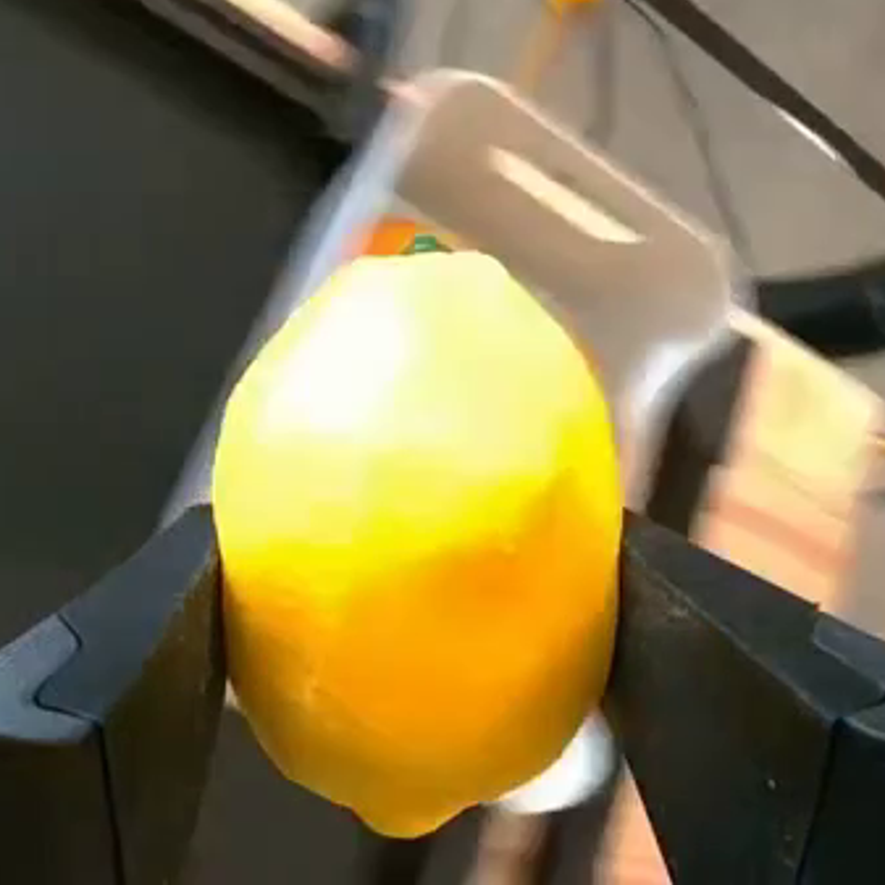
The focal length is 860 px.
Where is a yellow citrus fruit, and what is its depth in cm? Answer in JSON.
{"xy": [418, 481], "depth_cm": 8.4}
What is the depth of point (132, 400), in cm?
30.6
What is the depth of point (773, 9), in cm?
173.2
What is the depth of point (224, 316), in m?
0.322
